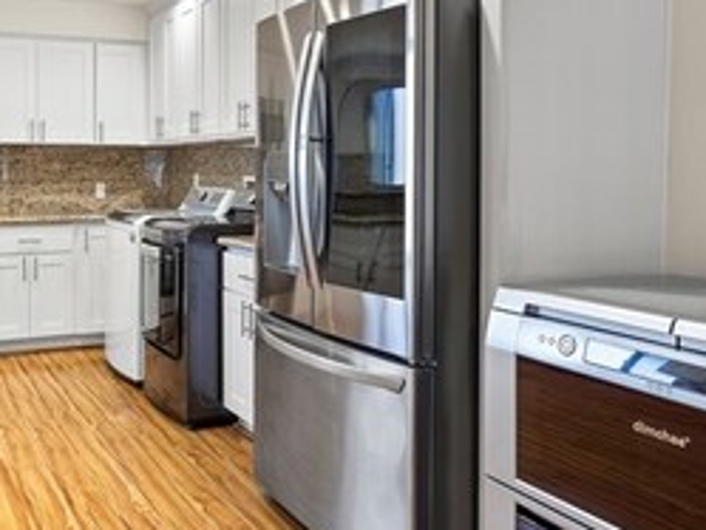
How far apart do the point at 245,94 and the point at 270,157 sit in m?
1.46

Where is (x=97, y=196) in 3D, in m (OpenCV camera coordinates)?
(-1.93, -0.51, 5.58)

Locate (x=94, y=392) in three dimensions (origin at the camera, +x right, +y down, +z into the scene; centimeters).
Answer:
(-146, 72, 426)

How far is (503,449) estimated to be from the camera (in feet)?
6.97

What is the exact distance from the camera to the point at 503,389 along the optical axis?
210 centimetres

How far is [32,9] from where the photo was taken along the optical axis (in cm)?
493

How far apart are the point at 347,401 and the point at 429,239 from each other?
58 centimetres

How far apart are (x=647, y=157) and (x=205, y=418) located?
234 cm

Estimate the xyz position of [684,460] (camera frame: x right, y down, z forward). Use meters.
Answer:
(0.59, 0.35, 1.71)

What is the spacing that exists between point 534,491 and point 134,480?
5.61ft

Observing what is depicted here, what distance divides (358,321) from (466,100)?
70 centimetres

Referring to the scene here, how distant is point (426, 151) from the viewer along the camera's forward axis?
213 cm

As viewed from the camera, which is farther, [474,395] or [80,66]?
[80,66]

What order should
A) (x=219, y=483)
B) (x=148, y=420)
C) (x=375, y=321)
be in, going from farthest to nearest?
1. (x=148, y=420)
2. (x=219, y=483)
3. (x=375, y=321)

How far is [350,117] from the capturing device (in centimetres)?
234

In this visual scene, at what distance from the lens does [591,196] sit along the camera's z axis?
2.35 m

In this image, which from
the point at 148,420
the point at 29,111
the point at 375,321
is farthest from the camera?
the point at 29,111

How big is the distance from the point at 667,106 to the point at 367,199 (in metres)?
0.91

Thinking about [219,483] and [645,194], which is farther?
[219,483]

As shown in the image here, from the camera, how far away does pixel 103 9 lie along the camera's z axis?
520 cm

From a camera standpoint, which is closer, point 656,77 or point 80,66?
point 656,77

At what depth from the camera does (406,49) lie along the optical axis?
6.91 feet

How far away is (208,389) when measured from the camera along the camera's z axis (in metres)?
3.79
